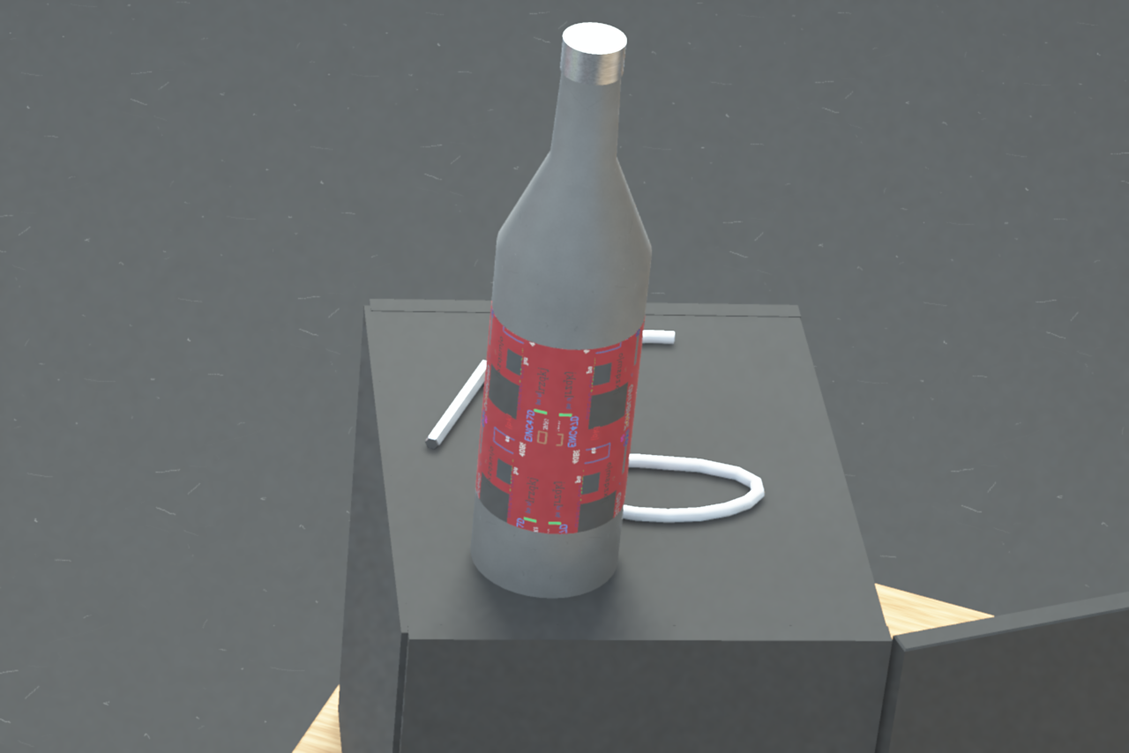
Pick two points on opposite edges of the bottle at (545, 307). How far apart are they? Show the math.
True span ~ 7.5 cm
Edge pixels: (491, 303), (643, 317)
Span in the image = sqrt((643 - 491)**2 + (317 - 303)**2) = 153 px
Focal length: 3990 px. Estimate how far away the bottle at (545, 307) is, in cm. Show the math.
Distance = focal length * true span / span in the image = 3990 * 7.5 / 153 = 195.6 cm
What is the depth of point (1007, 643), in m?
2.032
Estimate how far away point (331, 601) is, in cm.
350.8
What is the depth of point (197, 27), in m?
4.364
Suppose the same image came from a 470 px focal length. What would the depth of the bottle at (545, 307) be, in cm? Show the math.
Distance = focal length * true span / span in the image = 470 * 7.5 / 153 = 23.0 cm
